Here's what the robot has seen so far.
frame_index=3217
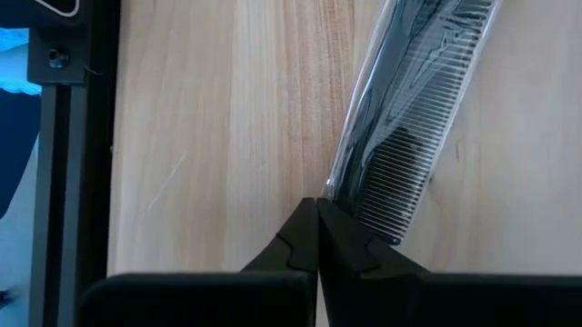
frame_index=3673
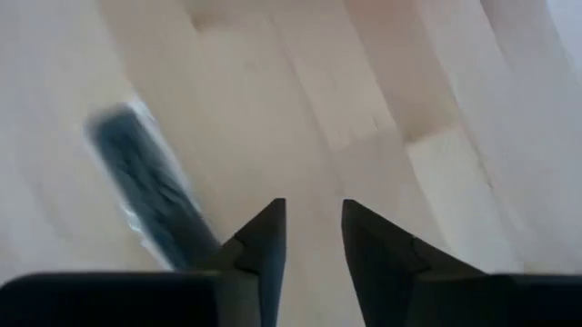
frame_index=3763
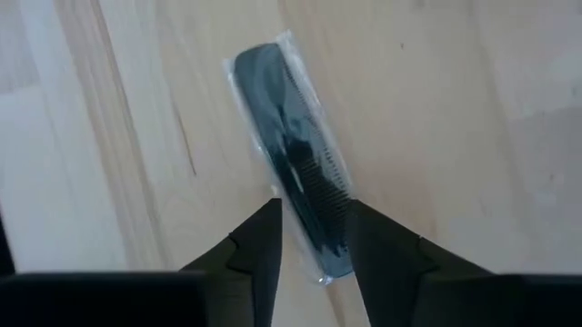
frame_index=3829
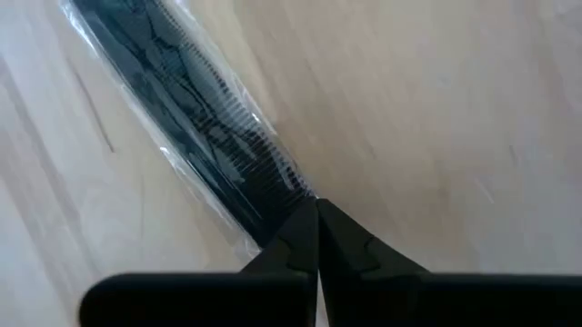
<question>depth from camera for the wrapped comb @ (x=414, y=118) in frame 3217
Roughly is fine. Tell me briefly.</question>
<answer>Depth: 10 centimetres.</answer>
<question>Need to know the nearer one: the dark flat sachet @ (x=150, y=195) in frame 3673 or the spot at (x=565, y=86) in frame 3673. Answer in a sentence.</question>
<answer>The nearer one is the dark flat sachet @ (x=150, y=195) in frame 3673.</answer>
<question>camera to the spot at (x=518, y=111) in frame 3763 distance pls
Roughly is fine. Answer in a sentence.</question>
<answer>The camera is 15 centimetres from the spot at (x=518, y=111) in frame 3763.</answer>
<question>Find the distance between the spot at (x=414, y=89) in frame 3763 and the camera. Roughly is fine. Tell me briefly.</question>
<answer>15 centimetres or so.</answer>
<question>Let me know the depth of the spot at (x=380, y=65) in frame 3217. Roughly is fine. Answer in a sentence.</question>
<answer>I'd estimate 10 centimetres.</answer>
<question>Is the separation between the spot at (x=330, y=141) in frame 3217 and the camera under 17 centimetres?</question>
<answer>yes</answer>
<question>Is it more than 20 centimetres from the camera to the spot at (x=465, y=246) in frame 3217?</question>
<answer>no</answer>
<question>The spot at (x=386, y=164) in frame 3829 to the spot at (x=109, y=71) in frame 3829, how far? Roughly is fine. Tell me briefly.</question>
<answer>About 10 centimetres apart.</answer>
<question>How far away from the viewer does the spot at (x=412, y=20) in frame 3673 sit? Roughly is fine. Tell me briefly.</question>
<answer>Somewhere near 20 centimetres.</answer>
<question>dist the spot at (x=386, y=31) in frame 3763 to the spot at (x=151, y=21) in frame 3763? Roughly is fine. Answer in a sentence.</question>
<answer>I get 13 centimetres.</answer>
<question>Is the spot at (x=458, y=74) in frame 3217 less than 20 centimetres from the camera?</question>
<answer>yes</answer>
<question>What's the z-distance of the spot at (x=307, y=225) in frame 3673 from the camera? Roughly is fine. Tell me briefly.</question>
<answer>18 centimetres or so.</answer>
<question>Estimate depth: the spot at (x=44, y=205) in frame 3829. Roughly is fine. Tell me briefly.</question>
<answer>Somewhere near 11 centimetres.</answer>
